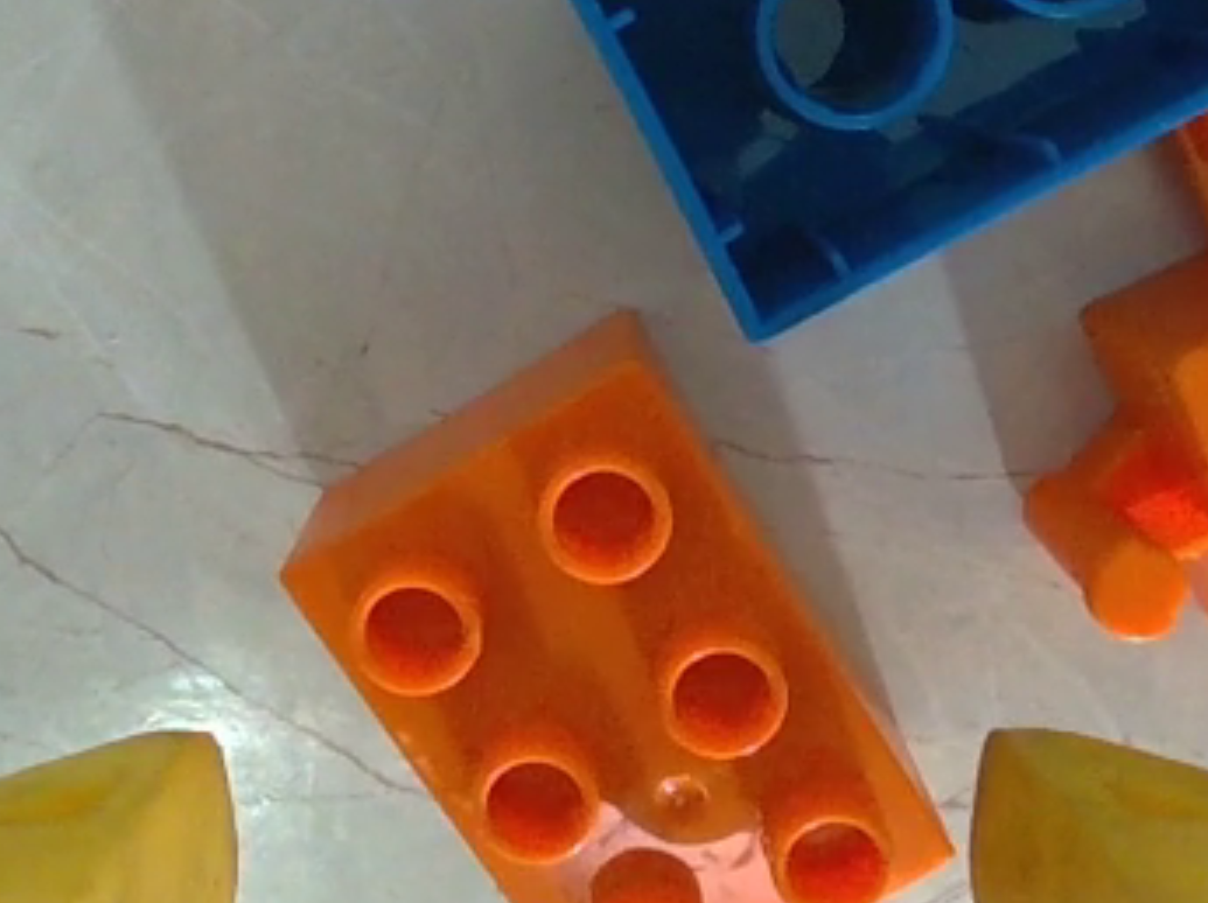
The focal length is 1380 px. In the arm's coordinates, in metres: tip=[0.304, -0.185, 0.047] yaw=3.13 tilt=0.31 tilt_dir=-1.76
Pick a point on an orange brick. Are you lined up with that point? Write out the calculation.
Orange brick: at (611, 722)
Spot straight below the gripper: (593, 747)
Error right in the picture ≈ 0.001 m
Error up in the picture ≈ 0.001 m
Picture right, in the arm's axes = (cos(yaw), sin(yaw)) = (cos(3.13), sin(3.13)) = (-1.000, 0.012)
Picture up, in the arm's axes = (-sin(yaw), cos(yaw)) = (-0.012, -1.000)
Move = error right × picture right + error up × picture up = 0.001 × (-1.000, 0.012) + 0.001 × (-0.012, -1.000) = (-0.001, -0.001) m
Target = tip + move = (0.304, -0.185) + (-0.001, -0.001) = (0.303, -0.186) m
Length of the move = √((-0.001)² + (-0.001)²) = 0.001 m
Lined up (within 0.02 m)? 0.001 < 0.02, so yes
